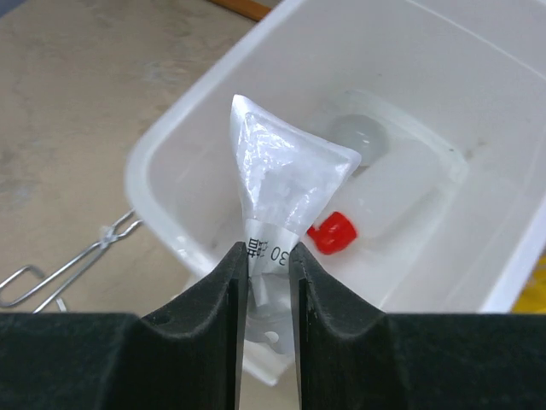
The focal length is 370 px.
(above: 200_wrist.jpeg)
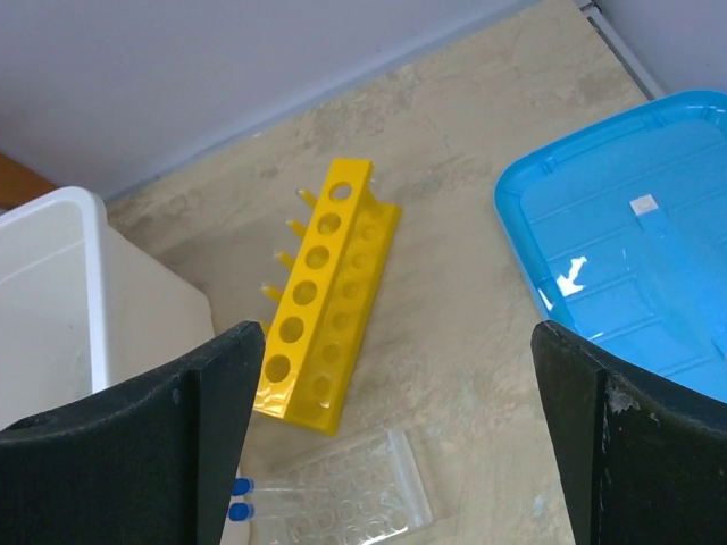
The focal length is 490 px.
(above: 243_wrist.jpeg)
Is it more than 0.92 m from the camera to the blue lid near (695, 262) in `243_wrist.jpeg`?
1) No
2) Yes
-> 1
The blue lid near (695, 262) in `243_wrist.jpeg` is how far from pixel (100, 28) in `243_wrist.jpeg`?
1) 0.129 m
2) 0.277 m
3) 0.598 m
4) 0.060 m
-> 3
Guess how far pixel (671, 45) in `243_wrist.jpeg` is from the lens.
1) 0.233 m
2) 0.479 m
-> 2
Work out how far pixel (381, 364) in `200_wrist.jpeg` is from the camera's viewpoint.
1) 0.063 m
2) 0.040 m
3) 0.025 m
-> 2
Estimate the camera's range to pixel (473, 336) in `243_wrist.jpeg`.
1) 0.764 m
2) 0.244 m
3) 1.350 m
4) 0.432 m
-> 4
